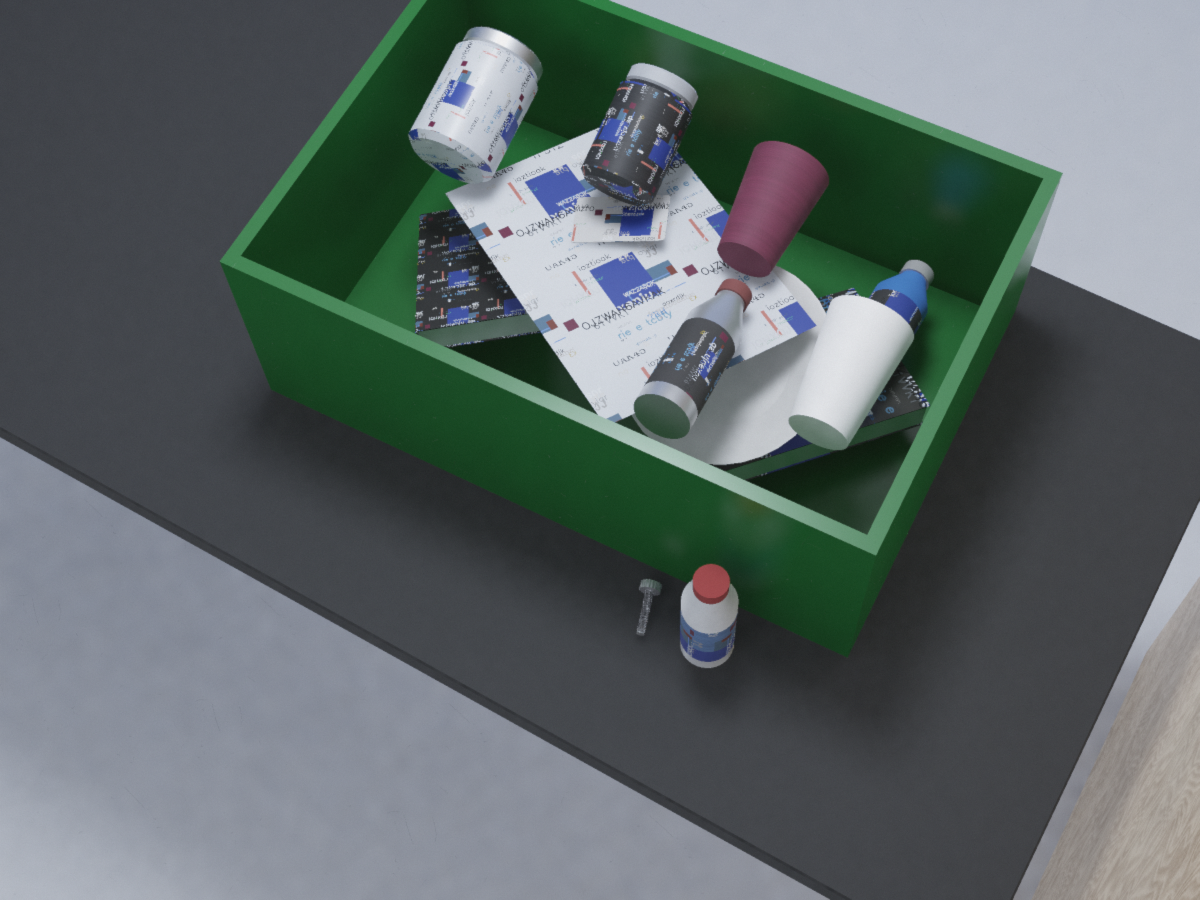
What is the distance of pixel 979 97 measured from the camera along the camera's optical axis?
8.748 feet

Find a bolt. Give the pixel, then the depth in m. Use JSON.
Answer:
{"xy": [649, 592], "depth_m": 1.535}

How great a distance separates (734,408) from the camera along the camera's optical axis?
1.527 m

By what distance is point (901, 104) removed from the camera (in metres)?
2.664

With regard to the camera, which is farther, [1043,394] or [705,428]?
[1043,394]

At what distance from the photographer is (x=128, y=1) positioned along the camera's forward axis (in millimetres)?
1888

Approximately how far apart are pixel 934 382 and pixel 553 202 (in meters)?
0.398

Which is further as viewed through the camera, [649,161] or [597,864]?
[597,864]

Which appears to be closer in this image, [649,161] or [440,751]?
[649,161]

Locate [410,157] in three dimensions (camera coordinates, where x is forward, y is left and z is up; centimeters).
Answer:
(169.9, 18.6, 28.7)

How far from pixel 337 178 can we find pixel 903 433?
0.571 m

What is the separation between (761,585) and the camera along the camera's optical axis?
1475mm

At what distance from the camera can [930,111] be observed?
2657 mm

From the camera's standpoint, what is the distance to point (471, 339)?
1.578 m

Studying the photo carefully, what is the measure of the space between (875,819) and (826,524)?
11.13 inches

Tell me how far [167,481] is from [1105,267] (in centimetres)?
148.2

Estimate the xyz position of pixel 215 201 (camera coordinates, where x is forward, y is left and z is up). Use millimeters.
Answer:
(1761, 391, 253)

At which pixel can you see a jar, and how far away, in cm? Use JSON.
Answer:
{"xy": [476, 105], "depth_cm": 153.2}

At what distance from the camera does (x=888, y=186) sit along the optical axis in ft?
5.214
